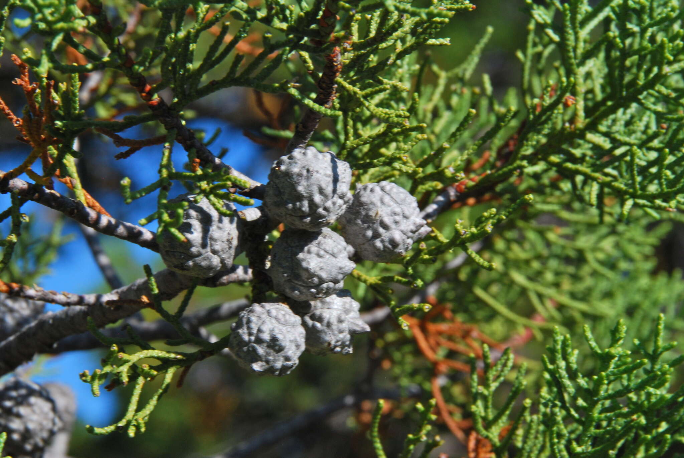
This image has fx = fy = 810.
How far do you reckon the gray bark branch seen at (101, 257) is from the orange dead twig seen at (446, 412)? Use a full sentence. From the gray bark branch seen at (101, 257) to the orange dead twig seen at (446, 412) it is 12.7 cm.
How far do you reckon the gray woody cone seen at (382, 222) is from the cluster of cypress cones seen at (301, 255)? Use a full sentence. From the gray woody cone seen at (382, 222) to the cluster of cypress cones seen at (301, 255) it is 2.0 cm.
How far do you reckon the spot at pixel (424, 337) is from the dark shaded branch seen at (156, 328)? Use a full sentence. From the spot at pixel (424, 337) to the dark shaded branch seen at (156, 328) it is 9.7 cm.
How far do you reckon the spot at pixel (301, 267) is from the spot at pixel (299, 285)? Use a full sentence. From the spot at pixel (301, 267) to the spot at pixel (299, 285) it is 0.5 cm.
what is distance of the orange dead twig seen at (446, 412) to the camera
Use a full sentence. Looking through the camera, the orange dead twig seen at (446, 412) is about 27.3 cm away.
